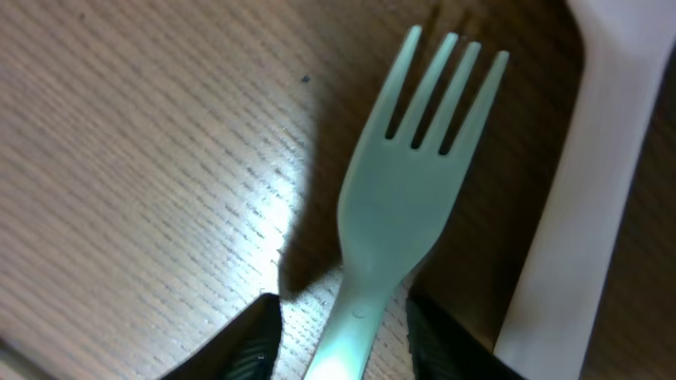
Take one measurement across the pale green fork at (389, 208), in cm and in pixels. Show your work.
Actual size ≈ 2.6 cm
Opposite edges: (341, 190), (442, 229)
Size in pixels = √((442 - 341)² + (229 - 190)²) = 108 px
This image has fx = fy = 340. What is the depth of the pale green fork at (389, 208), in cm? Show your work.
Distance = focal length · actual size / size in pixels = 340 · 2.6 / 108 = 8.2 cm
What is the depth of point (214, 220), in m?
0.10
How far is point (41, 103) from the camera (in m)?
0.09
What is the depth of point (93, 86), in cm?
8.9
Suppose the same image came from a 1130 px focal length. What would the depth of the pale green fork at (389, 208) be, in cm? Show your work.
Distance = focal length · actual size / size in pixels = 1130 · 2.6 / 108 = 27.2 cm
